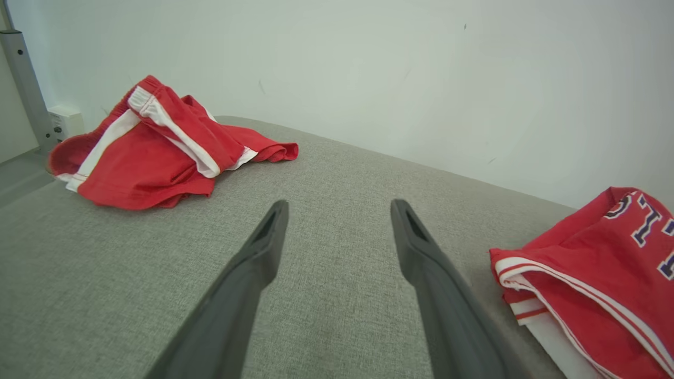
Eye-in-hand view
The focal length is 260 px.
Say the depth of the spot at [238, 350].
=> I'd estimate 63 millimetres.
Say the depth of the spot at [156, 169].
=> I'd estimate 224 millimetres.
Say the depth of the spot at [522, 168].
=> I'd estimate 572 millimetres.
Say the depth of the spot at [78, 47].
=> I'd estimate 597 millimetres.
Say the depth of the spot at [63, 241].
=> I'd estimate 185 millimetres.
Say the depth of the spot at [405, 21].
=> I'd estimate 482 millimetres.
